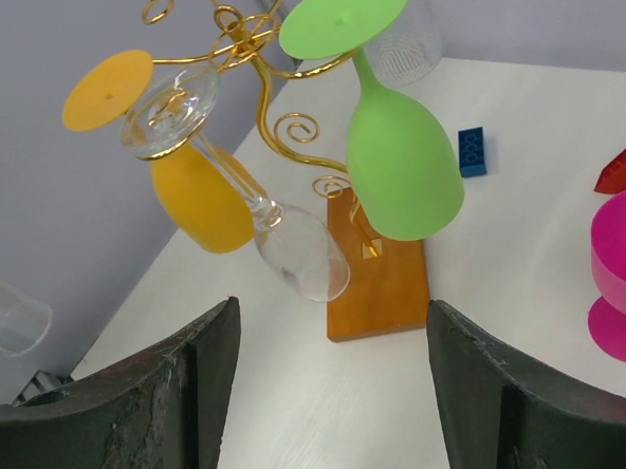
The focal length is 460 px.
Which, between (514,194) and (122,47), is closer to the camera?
(514,194)

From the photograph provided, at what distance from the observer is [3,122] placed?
0.61 m

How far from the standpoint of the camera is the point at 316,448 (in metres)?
0.48

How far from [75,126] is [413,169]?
0.23 m

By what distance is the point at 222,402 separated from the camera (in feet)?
0.41

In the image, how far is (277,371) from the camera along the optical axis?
21.50 inches

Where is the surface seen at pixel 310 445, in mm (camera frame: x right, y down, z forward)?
(-2, 225, 482)

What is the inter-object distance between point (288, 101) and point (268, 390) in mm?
508

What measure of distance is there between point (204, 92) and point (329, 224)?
36.8 cm

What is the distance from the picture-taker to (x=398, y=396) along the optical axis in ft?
1.53

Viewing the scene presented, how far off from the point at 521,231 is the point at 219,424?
1.517ft

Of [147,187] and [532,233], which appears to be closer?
[532,233]

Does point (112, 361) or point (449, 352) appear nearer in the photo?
point (449, 352)

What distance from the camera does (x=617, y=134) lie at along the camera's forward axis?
0.51 m

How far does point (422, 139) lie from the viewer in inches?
11.60

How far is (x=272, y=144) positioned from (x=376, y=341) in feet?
0.81

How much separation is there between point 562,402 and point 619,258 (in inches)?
13.14

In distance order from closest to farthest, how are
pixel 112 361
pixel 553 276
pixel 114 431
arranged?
pixel 114 431 < pixel 553 276 < pixel 112 361

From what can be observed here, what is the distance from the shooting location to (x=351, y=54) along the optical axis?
0.23 metres

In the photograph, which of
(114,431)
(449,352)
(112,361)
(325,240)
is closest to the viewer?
(114,431)

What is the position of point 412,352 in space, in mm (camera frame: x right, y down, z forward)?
(108, 127, 484)

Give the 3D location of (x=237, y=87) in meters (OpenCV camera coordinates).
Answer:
(-0.137, -0.271, 0.857)

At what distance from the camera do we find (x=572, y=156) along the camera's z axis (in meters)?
0.52
